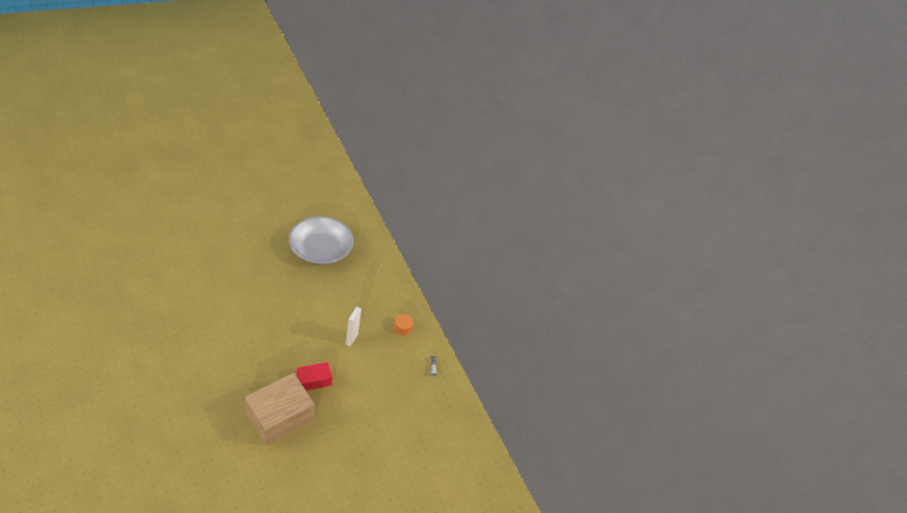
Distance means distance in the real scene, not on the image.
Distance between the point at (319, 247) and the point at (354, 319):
6.9 in
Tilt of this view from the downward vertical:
43°
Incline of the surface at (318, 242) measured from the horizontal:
0°
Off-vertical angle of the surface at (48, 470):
90°
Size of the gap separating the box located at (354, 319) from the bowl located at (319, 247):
4.2 in
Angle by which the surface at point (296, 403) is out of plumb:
90°
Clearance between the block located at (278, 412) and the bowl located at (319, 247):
7.3 in
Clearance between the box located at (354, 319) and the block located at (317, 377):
1.7 in
